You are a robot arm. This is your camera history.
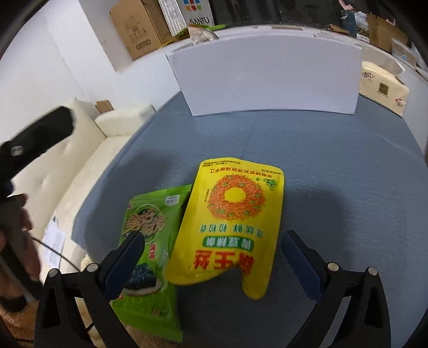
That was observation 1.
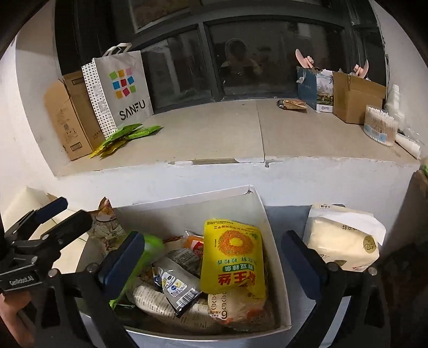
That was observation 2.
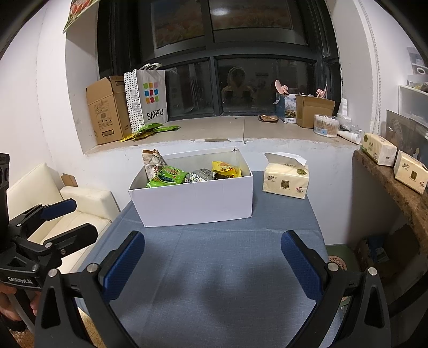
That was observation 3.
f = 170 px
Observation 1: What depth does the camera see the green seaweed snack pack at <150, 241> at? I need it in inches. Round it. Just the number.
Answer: 5
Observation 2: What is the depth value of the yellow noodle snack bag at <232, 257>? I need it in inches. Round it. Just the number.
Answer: 7
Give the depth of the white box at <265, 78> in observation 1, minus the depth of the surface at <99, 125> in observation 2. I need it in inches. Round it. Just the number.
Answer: -16
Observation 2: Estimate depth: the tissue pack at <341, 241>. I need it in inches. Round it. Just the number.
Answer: 7
